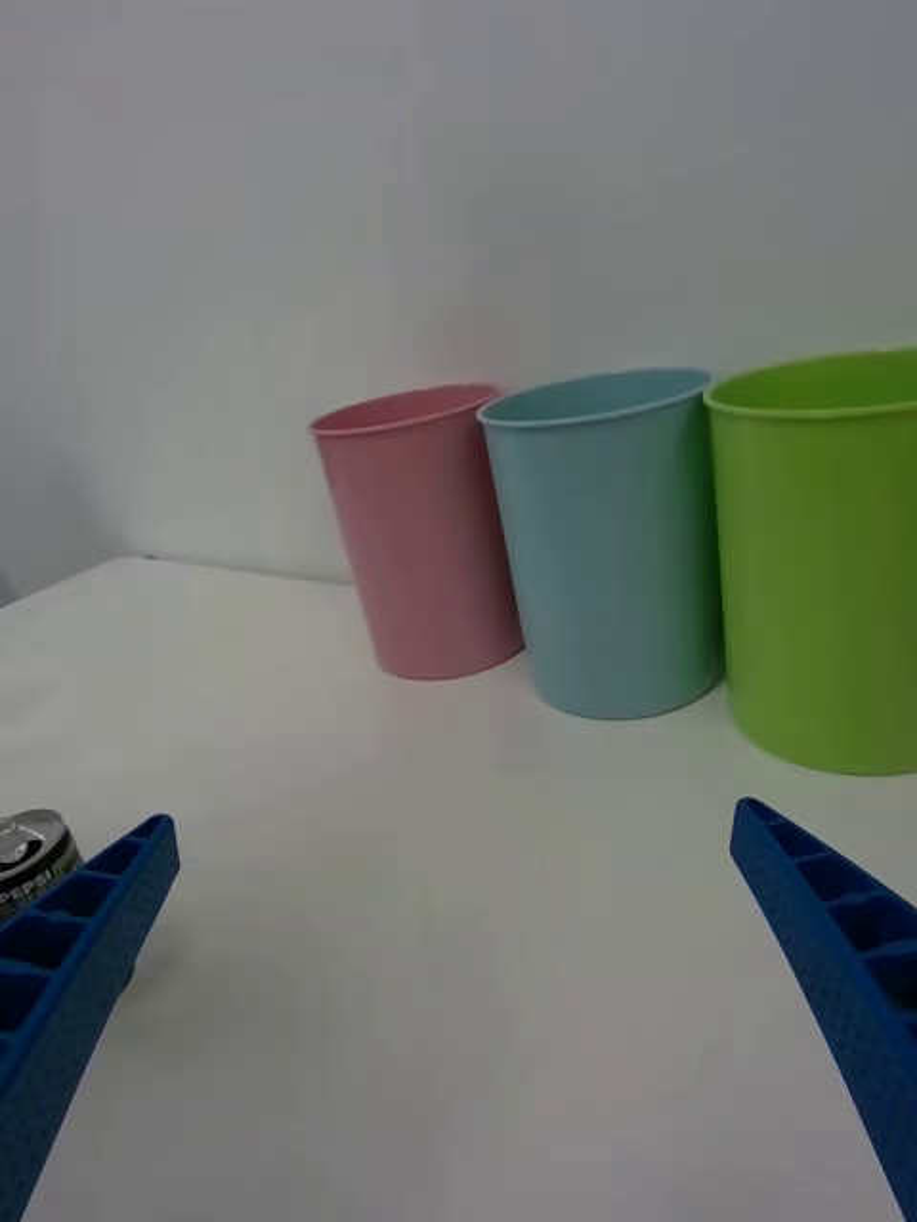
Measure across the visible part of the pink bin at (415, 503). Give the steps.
True size ~ 26.3 cm
Opposite edges: (402, 395), (454, 676)
Size in pixels = sqrt((454 - 402)**2 + (676 - 395)**2) = 286 px
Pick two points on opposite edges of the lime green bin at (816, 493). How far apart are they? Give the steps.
True size ~ 26.3 cm
Opposite edges: (810, 359), (810, 766)
Size in pixels = 766 - 359 = 407 px
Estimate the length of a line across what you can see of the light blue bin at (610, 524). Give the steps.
True size ~ 26.4 cm
Opposite edges: (590, 379), (652, 715)
Size in pixels = sqrt((652 - 590)**2 + (715 - 379)**2) = 342 px
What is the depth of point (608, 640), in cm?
52.1
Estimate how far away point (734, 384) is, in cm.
47.3
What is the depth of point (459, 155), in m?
0.59
